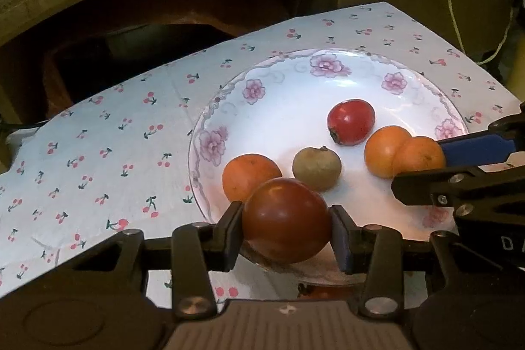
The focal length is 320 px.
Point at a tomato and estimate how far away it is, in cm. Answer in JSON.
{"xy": [352, 119], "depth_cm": 20.5}
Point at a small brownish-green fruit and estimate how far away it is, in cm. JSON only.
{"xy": [316, 169], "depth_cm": 18.6}
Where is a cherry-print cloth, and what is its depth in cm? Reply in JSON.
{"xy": [104, 169], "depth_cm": 22.6}
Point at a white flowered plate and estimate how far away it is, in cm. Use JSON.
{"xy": [271, 111], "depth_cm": 24.0}
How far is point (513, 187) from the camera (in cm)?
9.0
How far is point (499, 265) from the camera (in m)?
0.069
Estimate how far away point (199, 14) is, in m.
0.321
